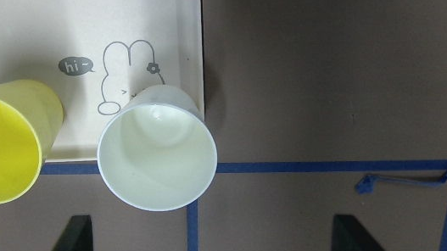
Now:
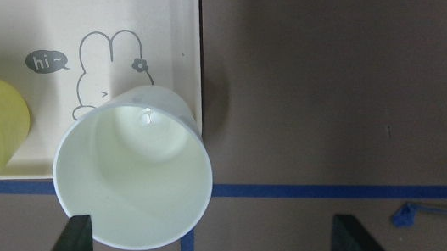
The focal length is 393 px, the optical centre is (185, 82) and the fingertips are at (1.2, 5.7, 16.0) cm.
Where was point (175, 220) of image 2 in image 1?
[188, 189]
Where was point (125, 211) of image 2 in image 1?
[147, 183]
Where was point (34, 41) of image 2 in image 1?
[65, 49]
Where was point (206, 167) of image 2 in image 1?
[212, 148]
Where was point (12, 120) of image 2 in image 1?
[54, 115]
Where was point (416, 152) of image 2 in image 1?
[374, 134]
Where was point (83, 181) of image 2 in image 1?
[115, 161]
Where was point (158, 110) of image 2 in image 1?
[171, 105]
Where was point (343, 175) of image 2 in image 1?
[316, 154]
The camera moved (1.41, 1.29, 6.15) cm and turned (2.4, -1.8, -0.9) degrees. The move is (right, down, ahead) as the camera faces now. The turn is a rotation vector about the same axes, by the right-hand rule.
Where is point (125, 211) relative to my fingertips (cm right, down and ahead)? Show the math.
In image 1: (147, 183)
Lens distortion: small
With the camera's turn undone = (147, 183) rotated by (-2.4, 1.8, 0.9) degrees = (157, 200)
Shift in x = 157 − 125 = 32 px
Pixels from centre = 157 − 185 = -28 px
Depth = (focal length × move right − pixels from centre × move ahead) / shift = (393 × 1.41 − (-28) × 6.15) / 32 = (554.13 − (-172.2)) / 32 = 726.33 / 32 = 22.7 cm
Right of the camera = (x − centre x) × depth / focal length = (125 − 185) × 22.7 / 393 = -3.5 cm
Down from the camera = (y − centre y) × depth / focal length = (211 − 82) × 22.7 / 393 = 7.5 cm
From the fingertips = (right, down, depth) − fingertips = (-3.5, 7.5, 22.7) − (1.2, 5.7, 16.0) = (-4.7, 1.8, 6.7) cm
Between the fingers? no
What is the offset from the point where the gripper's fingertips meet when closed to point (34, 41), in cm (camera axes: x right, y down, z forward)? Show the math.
In image 1: (65, 49)
Lens distortion: small
With the camera's turn undone = (65, 49) rotated by (-2.4, 1.8, 0.9) degrees = (79, 64)
Shift in x = 79 − 34 = 45 px
Pixels from centre = 79 − 185 = -106 px
Depth = (focal length × move right − pixels from centre × move ahead) / shift = (393 × 1.41 − (-106) × 6.15) / 45 = (554.13 − (-651.9)) / 45 = 1206.03 / 45 = 26.8 cm
Right of the camera = (x − centre x) × depth / focal length = (34 − 185) × 26.8 / 393 = -10.3 cm
Down from the camera = (y − centre y) × depth / focal length = (41 − 82) × 26.8 / 393 = -2.8 cm
From the fingertips = (right, down, depth) − fingertips = (-10.3, -2.8, 26.8) − (1.2, 5.7, 16.0) = (-11.5, -8.5, 10.8) cm
Between the fingers? no
